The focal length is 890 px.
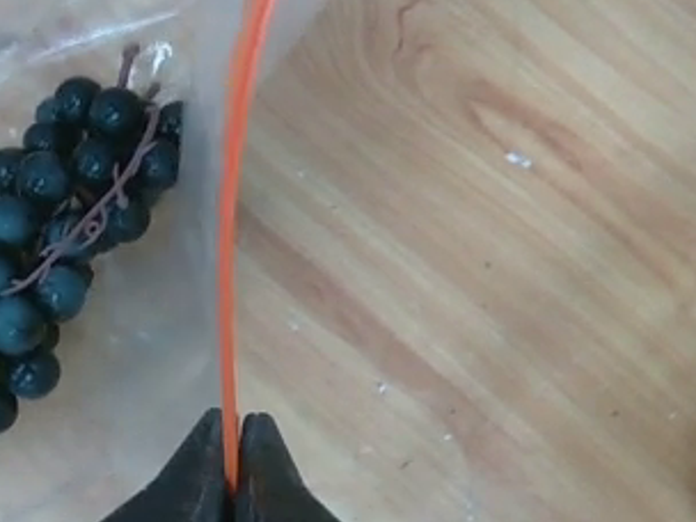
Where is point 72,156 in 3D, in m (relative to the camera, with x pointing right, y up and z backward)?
(-0.091, 0.034, -0.290)

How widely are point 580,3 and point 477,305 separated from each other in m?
0.120

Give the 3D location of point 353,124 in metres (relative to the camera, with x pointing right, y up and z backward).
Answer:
(0.002, 0.050, -0.338)

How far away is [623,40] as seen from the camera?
34.6cm

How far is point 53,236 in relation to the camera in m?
0.281

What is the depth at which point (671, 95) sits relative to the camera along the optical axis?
0.344 metres

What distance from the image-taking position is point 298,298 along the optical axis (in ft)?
1.079

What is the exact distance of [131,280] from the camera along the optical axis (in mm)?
327

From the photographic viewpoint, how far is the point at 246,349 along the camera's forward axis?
326 mm

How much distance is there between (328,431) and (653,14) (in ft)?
0.647

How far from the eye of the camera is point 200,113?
1.095 ft

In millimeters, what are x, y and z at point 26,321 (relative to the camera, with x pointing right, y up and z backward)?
(-100, -19, -269)

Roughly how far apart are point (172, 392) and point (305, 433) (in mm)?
51

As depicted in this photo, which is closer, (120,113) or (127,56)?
(120,113)

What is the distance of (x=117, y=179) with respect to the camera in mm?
286

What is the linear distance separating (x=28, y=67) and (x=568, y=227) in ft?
0.695

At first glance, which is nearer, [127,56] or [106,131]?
[106,131]

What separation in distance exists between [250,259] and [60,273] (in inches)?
3.01

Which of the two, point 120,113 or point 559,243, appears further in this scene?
point 559,243

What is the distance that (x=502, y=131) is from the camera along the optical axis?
0.340 m

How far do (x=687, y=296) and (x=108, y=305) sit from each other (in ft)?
0.699
